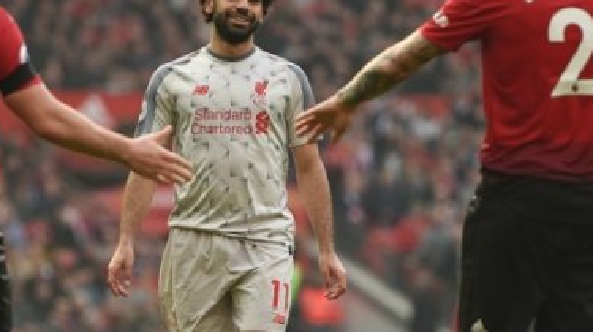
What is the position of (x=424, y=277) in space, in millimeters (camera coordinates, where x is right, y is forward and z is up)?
(1592, 52026, -1386)

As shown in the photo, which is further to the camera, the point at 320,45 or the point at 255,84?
the point at 320,45

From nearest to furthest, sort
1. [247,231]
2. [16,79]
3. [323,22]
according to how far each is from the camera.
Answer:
[16,79] → [247,231] → [323,22]

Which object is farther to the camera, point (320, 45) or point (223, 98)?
point (320, 45)

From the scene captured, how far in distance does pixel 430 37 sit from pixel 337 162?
41.2 m

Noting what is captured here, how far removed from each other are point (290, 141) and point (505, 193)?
3766mm

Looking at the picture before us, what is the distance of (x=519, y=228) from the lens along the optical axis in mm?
16357

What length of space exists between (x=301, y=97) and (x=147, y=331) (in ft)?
97.4

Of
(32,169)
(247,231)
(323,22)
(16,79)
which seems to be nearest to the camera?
(16,79)

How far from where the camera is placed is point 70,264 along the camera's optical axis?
51.4 m

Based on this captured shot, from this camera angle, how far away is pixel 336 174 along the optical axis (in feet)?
190

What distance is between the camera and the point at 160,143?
16885 millimetres

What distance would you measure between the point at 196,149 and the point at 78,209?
112ft

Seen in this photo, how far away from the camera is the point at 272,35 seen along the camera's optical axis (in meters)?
62.3

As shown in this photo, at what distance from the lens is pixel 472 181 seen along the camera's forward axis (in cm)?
5725

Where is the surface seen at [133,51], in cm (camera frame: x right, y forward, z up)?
(-237, 6072, 166)

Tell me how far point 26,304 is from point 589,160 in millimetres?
32493

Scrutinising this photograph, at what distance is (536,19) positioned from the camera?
16231mm

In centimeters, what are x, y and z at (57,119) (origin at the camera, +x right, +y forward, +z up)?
(-91, 1591, 18)

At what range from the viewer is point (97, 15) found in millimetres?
62933

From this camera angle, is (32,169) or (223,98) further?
(32,169)

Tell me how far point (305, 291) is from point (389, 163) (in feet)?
19.7

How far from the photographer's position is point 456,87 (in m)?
60.8
